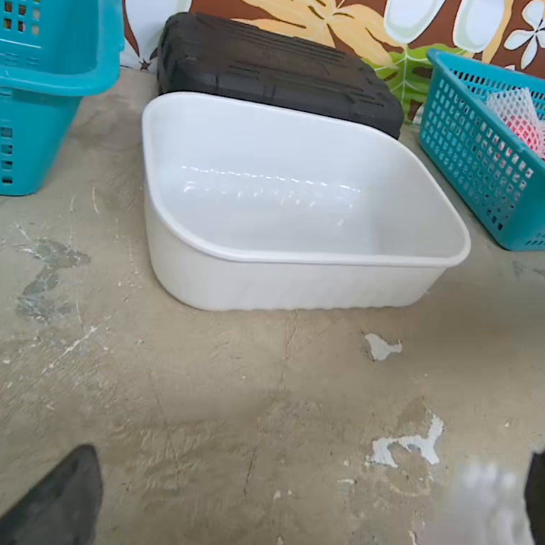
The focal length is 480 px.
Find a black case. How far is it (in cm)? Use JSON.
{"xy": [220, 58], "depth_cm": 42.7}
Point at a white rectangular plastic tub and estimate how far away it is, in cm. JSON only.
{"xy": [301, 212], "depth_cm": 42.1}
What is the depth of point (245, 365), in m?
0.292
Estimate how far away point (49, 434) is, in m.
0.226
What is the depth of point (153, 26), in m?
0.514
